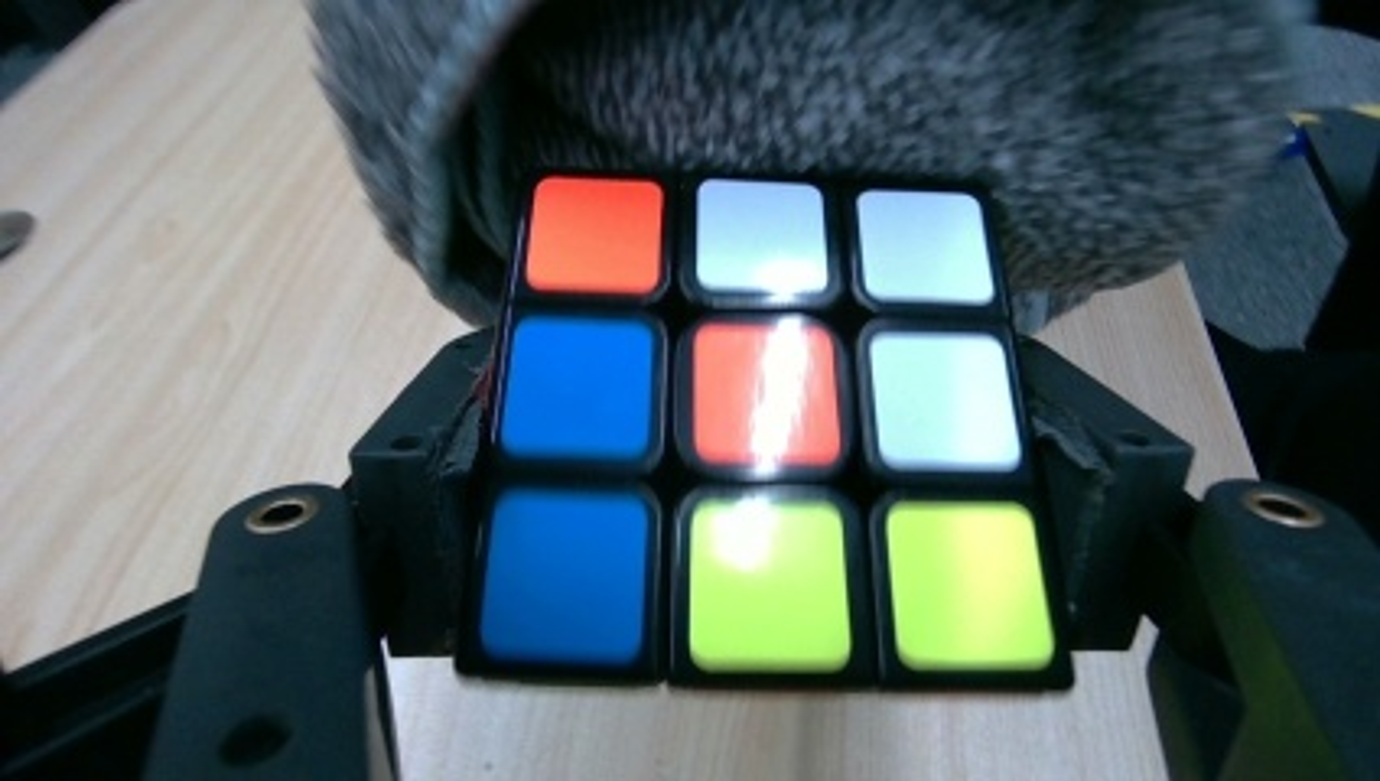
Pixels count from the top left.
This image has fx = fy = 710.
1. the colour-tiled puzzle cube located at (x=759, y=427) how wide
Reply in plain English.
About 59 mm, judging by the image.
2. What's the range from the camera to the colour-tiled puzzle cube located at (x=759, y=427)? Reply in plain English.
Estimated at 77 mm.
